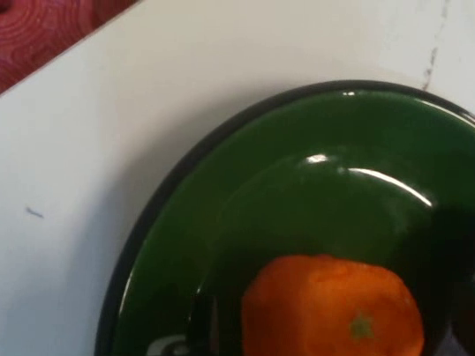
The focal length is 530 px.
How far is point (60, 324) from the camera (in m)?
0.198
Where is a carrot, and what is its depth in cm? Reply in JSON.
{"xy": [329, 322], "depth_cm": 18.0}
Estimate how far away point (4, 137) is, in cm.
20.0
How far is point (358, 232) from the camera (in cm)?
24.0
